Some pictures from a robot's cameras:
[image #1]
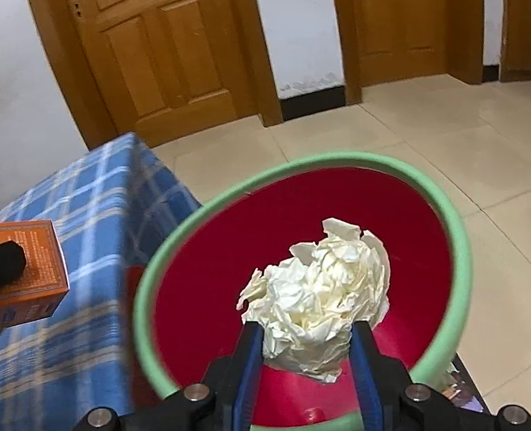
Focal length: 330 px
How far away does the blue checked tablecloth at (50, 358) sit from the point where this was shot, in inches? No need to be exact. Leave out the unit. 7
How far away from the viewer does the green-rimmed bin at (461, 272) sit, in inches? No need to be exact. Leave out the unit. 6
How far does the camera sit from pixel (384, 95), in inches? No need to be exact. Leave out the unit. 66
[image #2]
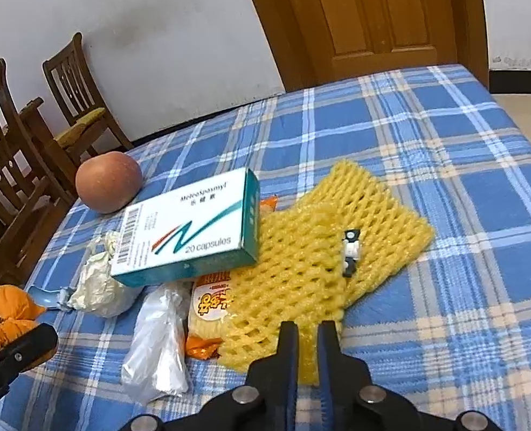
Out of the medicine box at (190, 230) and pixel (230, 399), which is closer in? pixel (230, 399)
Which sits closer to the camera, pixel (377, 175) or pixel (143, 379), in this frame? pixel (143, 379)
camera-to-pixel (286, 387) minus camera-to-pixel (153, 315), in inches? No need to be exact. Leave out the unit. -4
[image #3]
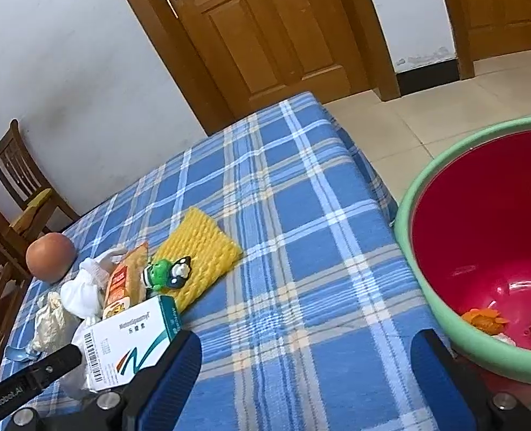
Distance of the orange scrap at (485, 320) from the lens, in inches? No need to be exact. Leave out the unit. 12
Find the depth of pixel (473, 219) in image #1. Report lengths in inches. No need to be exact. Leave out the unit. 35
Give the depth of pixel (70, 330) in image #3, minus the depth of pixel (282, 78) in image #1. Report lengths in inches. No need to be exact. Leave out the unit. -49
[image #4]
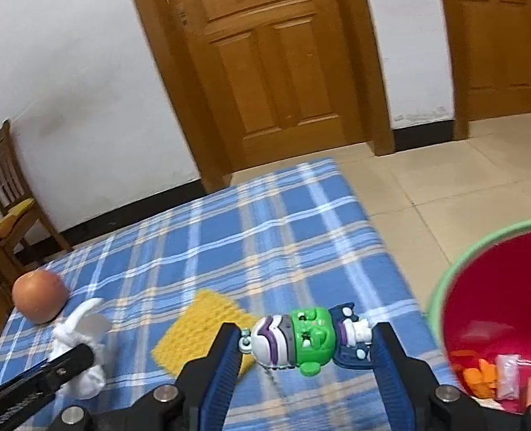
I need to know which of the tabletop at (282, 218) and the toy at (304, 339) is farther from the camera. tabletop
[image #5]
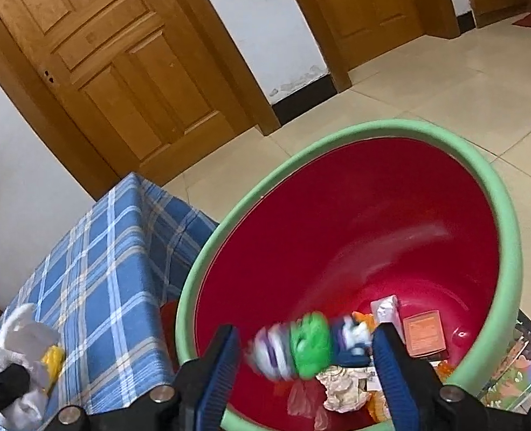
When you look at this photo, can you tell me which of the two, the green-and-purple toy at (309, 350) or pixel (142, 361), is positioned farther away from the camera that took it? pixel (142, 361)
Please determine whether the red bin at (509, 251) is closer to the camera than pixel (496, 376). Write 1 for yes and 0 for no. 1
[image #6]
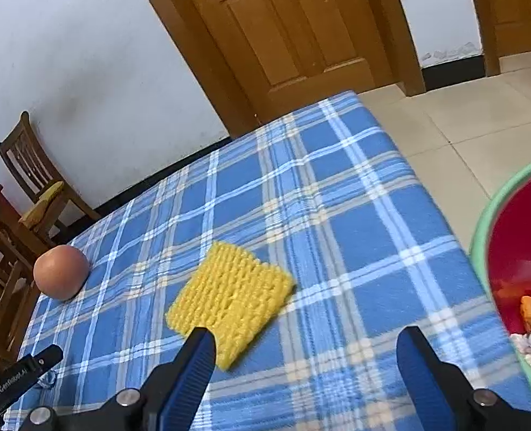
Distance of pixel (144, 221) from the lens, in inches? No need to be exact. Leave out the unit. 16
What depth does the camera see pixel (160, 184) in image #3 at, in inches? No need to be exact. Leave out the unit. 17
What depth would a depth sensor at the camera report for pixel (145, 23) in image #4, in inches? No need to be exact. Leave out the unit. 49
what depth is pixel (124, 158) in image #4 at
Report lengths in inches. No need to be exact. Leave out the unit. 63
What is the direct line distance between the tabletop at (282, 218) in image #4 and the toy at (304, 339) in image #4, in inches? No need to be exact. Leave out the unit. 10
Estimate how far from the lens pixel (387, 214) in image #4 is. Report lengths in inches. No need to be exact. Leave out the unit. 47
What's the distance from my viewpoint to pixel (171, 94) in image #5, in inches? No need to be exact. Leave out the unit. 63
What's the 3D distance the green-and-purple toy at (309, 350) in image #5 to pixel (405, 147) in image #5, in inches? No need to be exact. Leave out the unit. 7
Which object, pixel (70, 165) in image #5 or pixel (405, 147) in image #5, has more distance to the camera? pixel (70, 165) in image #5
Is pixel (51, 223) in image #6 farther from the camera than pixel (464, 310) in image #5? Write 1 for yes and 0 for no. 1
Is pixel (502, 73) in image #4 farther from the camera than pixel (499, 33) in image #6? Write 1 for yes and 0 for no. 1
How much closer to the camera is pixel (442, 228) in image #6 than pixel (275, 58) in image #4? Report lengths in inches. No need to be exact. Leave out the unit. 54
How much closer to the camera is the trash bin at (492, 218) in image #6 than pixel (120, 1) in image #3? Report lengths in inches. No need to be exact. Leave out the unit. 38
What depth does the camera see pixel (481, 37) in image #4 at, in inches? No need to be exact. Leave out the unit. 54
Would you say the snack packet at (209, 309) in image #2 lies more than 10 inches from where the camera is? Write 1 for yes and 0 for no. 0
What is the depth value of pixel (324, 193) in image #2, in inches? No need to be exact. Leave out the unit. 8
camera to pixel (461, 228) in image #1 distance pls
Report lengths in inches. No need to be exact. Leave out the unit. 7
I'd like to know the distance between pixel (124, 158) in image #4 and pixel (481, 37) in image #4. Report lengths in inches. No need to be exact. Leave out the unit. 81
